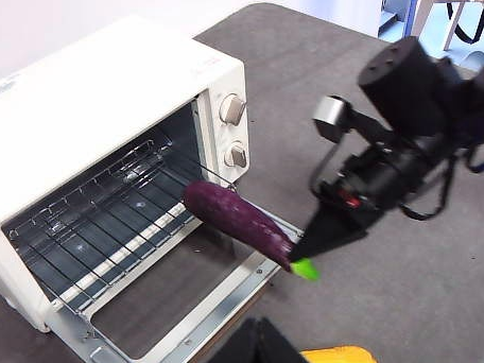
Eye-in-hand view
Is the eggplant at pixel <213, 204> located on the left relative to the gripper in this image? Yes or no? Yes.
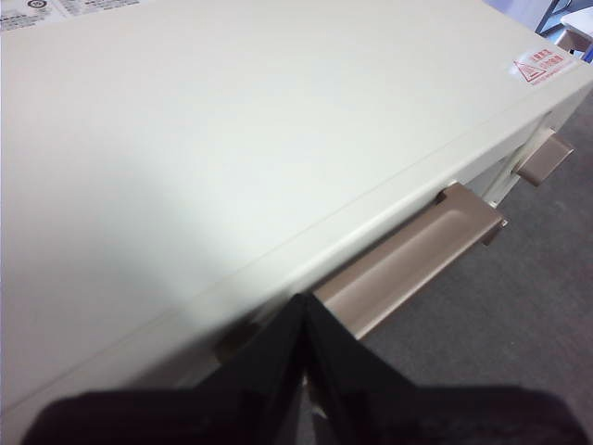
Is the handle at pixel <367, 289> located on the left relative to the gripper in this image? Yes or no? No.
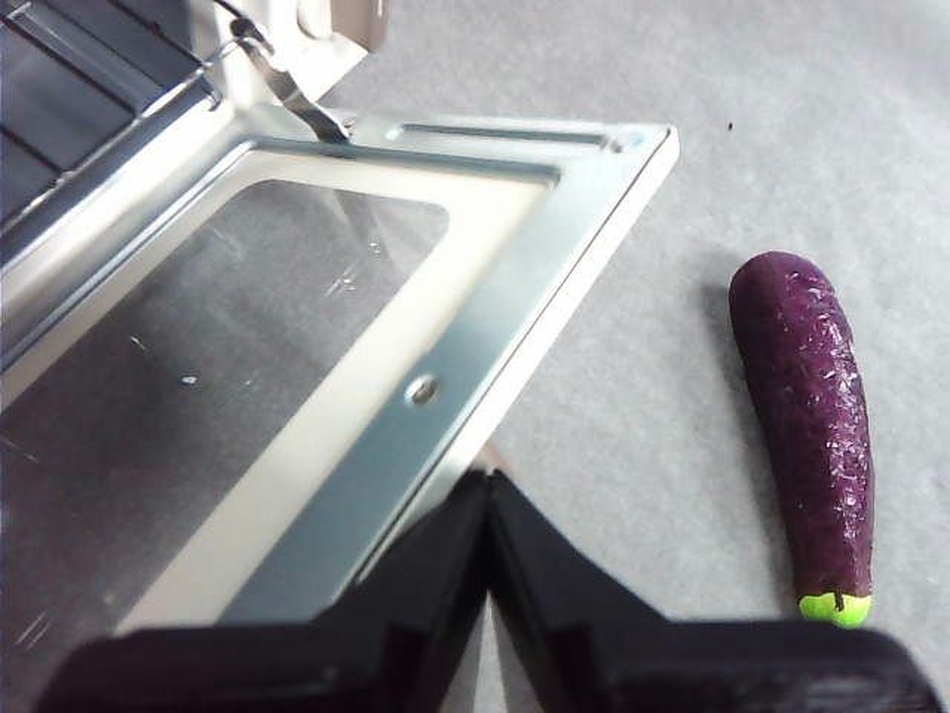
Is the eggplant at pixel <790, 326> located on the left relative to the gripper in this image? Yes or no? No.
